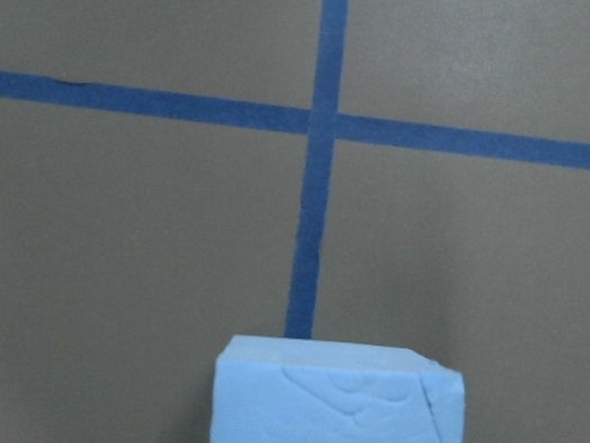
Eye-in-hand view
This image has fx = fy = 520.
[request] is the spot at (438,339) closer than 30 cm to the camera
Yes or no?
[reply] yes
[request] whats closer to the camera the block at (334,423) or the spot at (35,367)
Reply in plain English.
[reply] Pretty sure it's the block at (334,423).
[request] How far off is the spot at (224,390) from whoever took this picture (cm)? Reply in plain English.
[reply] Approximately 12.6 cm.
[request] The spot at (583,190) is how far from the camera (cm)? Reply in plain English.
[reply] The camera is 19.0 cm from the spot at (583,190).
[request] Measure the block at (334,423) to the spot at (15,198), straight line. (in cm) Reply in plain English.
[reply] 13.6 cm
